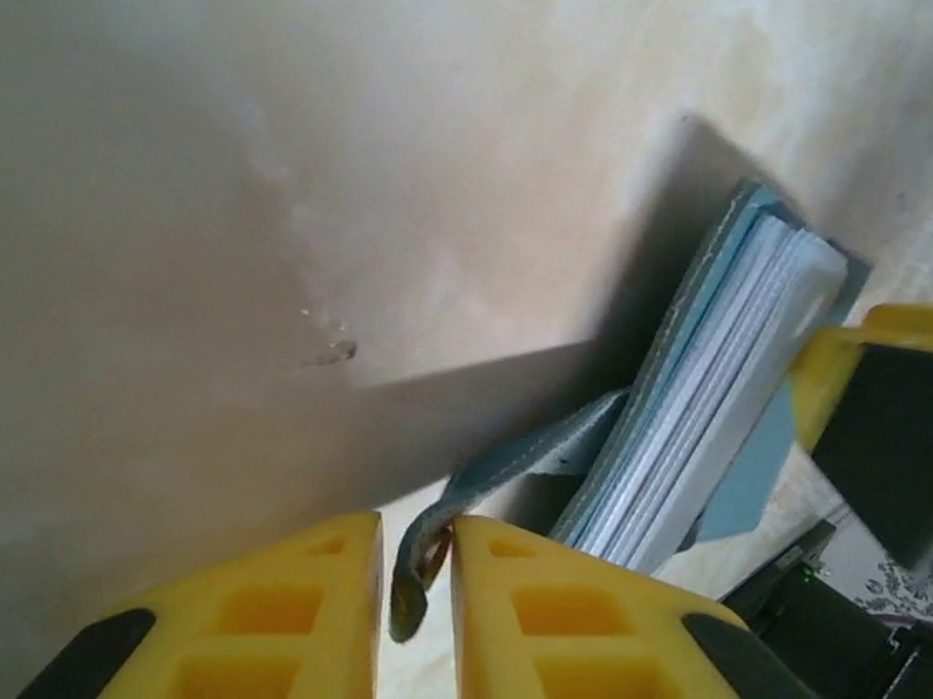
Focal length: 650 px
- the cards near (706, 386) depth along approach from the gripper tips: 4 centimeters
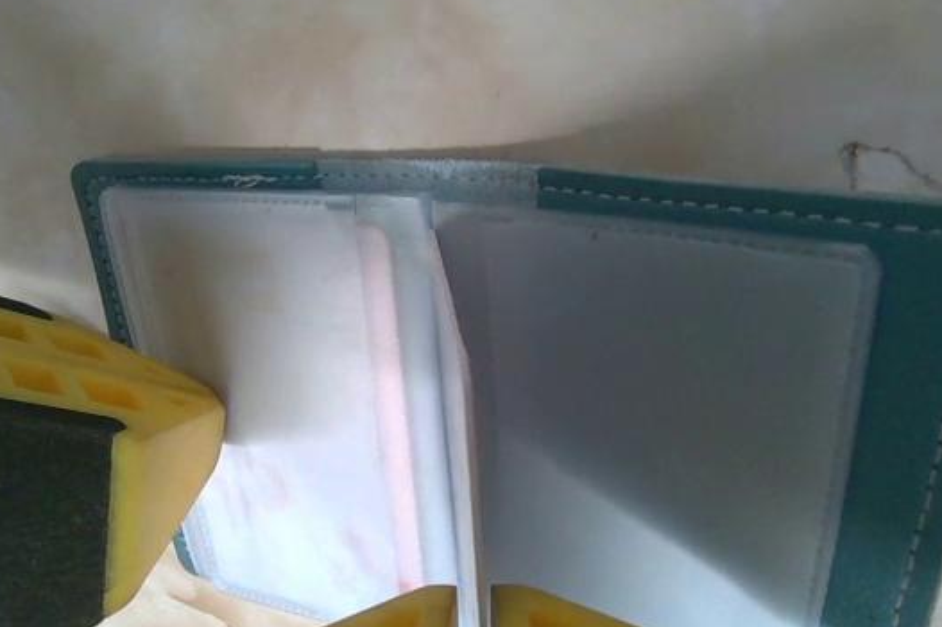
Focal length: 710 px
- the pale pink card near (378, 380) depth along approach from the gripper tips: 4 centimeters
